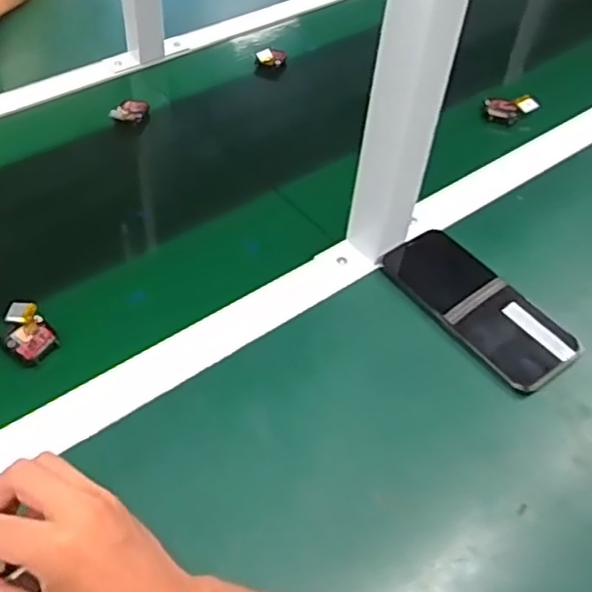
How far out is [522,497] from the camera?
1.638ft

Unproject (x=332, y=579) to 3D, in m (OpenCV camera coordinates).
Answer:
(0.017, 0.169, 0.460)

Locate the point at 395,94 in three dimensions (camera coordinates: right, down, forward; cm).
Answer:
(7.4, -15.4, 48.8)

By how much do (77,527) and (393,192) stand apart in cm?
35.0

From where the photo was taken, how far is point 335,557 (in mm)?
463

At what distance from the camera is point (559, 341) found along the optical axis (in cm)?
55.8

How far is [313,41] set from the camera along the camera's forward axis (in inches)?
32.21

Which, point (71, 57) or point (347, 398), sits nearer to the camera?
point (347, 398)

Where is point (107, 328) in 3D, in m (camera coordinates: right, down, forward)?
(-0.161, 0.025, 0.550)

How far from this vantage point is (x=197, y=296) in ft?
1.877

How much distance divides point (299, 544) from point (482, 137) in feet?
1.691

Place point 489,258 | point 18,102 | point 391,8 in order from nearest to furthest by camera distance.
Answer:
point 391,8, point 489,258, point 18,102

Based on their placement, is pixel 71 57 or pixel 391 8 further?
pixel 71 57

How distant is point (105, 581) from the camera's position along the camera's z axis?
357mm

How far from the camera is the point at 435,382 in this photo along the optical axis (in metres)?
0.531

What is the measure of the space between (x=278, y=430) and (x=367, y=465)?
0.063 m

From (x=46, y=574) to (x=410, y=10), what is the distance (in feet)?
1.326

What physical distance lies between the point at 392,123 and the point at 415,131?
0.062ft

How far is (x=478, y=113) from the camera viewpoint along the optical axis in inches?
30.44

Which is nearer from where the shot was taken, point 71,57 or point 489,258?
point 489,258

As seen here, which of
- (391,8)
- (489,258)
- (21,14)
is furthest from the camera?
(21,14)

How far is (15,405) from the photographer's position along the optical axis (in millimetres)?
499

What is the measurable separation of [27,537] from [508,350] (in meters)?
0.378
